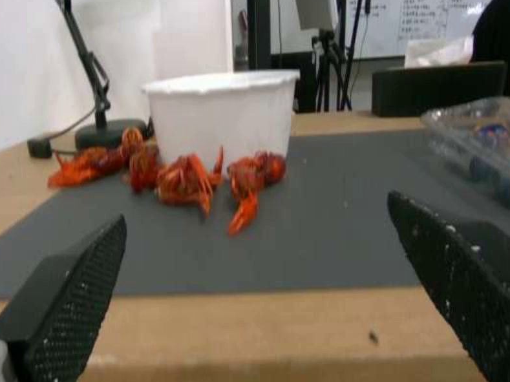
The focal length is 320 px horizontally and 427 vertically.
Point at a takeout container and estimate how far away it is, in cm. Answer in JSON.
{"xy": [238, 112], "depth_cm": 36.2}
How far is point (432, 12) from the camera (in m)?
2.401
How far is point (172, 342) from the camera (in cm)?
18.0
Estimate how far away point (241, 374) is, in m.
0.166
